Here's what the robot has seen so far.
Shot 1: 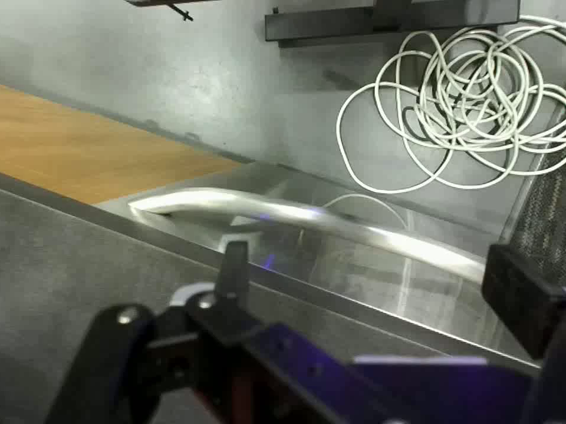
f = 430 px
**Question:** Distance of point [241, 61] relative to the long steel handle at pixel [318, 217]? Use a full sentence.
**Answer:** Point [241, 61] lies at a distance from the long steel handle at pixel [318, 217] of about 1.00 metres.

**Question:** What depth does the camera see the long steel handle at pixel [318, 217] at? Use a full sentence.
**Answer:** The distance between the lens and the long steel handle at pixel [318, 217] is 0.40 metres.

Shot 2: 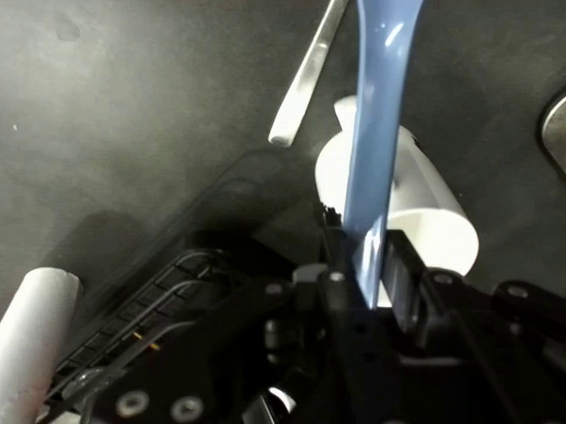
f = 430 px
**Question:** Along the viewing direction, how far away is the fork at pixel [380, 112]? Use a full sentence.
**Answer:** Judging by eye, the fork at pixel [380, 112] is 0.15 metres from the camera.

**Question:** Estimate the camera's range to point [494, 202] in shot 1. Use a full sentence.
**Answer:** From the lens, point [494, 202] in shot 1 is about 1.24 metres away.

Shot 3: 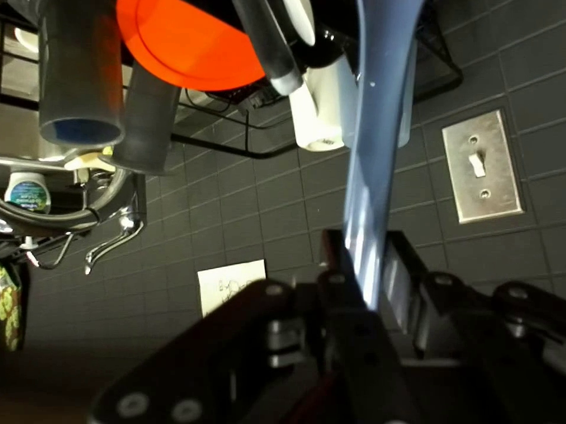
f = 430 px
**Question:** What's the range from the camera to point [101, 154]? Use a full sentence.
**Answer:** The picture puts point [101, 154] at a depth of 0.43 metres.

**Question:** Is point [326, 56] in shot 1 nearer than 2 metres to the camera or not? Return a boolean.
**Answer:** true

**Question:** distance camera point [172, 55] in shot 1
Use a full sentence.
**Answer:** Point [172, 55] in shot 1 appears at a camera distance of 1.31 metres.

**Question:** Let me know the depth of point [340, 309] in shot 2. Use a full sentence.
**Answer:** The depth of point [340, 309] in shot 2 is 0.10 metres.

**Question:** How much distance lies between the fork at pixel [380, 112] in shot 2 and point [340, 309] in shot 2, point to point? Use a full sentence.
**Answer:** Measured point to point, the fork at pixel [380, 112] in shot 2 and point [340, 309] in shot 2 are 0.08 metres apart.

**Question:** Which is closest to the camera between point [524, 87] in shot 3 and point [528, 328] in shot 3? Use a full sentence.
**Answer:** Between point [524, 87] in shot 3 and point [528, 328] in shot 3, the one closer to the camera is point [528, 328] in shot 3.

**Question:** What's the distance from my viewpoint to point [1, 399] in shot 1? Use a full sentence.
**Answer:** The z-distance from the camera to point [1, 399] in shot 1 is 0.38 metres.

